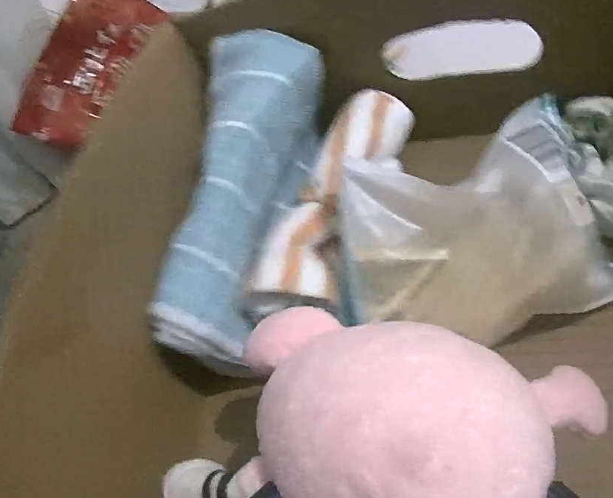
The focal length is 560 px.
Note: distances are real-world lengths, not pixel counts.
Pixel (500,268) and pixel (310,265) are 7 centimeters apart.
Pixel (516,150) and pixel (338,121) are 10 centimeters apart.
Pixel (391,11) and pixel (456,265) are 13 centimeters apart.
Between pixel (253,85) and pixel (456,265), the one closer to the camera is pixel (456,265).
When pixel (338,121) and pixel (310,265) are compared by distance to the camera, the closer is pixel (310,265).
The distance between the lens and pixel (516,150) is 21 centimeters.
